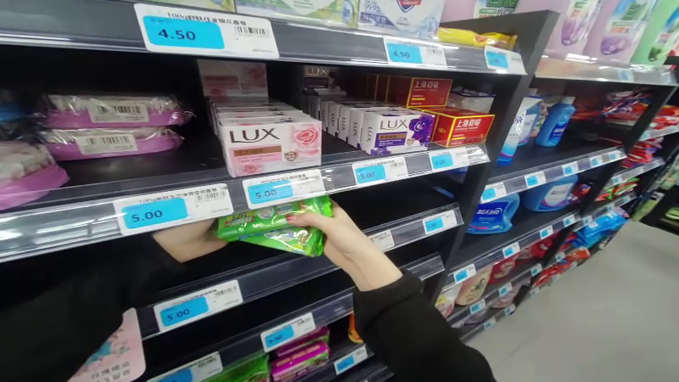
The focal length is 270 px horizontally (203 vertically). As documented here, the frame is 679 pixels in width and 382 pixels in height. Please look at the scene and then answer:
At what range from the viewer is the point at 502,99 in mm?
370

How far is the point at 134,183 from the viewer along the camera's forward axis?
0.239 meters

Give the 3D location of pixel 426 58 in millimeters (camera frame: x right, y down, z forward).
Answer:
(91, -182, 255)

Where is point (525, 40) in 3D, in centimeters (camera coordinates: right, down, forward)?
(25.3, -26.9, 31.7)

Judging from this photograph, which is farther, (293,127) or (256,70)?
(256,70)

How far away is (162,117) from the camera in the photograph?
31.3cm

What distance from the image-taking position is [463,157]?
1.308 feet

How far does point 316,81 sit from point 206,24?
0.327 metres

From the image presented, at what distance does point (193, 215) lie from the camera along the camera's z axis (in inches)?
10.21

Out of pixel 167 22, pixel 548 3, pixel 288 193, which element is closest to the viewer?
pixel 167 22

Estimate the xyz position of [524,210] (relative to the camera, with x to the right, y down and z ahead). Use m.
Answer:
(0.726, 0.099, 1.034)

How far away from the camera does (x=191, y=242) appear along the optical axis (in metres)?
0.317

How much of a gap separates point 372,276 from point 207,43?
0.292 meters

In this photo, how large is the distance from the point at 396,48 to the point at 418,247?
2.044 ft

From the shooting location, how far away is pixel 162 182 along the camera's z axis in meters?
0.247

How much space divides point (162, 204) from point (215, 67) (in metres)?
0.269

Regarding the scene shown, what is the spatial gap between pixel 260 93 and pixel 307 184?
0.787ft

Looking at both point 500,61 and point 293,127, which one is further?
point 500,61

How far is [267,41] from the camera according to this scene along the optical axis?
7.43 inches

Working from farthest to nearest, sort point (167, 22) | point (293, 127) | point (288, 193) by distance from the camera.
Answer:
point (288, 193) > point (293, 127) > point (167, 22)

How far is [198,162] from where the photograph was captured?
350mm

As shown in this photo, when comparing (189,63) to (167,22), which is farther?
(189,63)

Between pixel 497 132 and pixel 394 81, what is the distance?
0.662 feet
